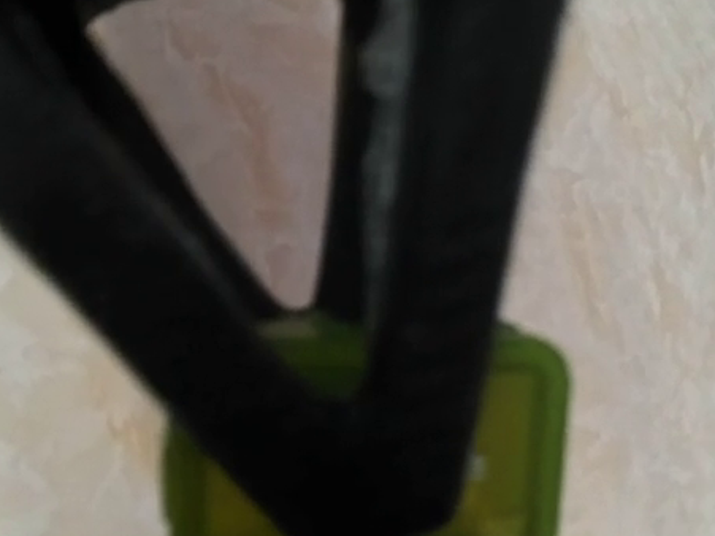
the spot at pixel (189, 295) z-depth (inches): 2.4
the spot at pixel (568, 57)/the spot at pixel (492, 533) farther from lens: spot at pixel (568, 57)
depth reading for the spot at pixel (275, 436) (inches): 2.7
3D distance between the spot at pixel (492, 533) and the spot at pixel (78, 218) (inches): 2.0
